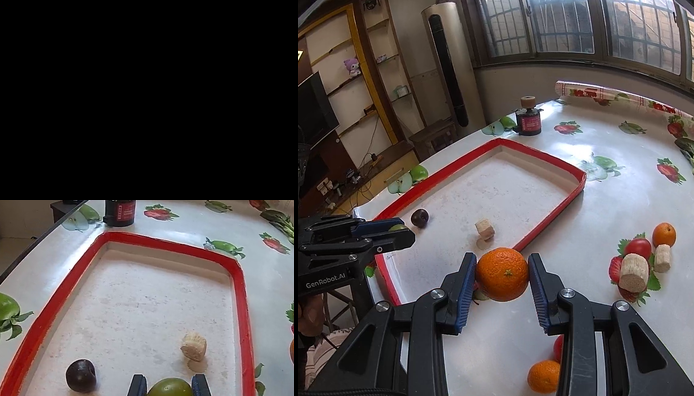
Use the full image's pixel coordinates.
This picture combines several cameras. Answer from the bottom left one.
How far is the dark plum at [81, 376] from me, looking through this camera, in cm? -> 17.0 centimetres or so.
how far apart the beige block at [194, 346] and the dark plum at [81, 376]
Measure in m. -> Best guess: 0.105 metres.
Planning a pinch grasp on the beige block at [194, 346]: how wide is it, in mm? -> About 24 millimetres across.
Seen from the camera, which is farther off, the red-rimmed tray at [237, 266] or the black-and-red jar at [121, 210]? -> The black-and-red jar, it's more distant.
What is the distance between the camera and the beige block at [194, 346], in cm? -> 20.8 centimetres.
